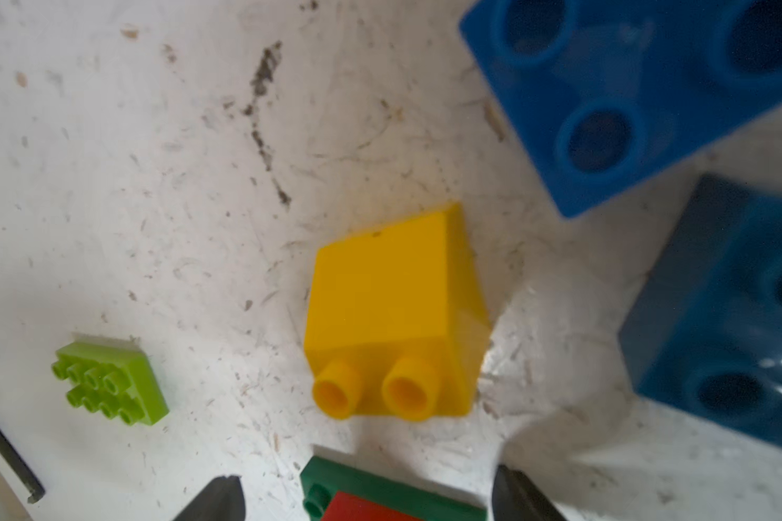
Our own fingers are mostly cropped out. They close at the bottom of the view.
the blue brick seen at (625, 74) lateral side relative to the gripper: Right.
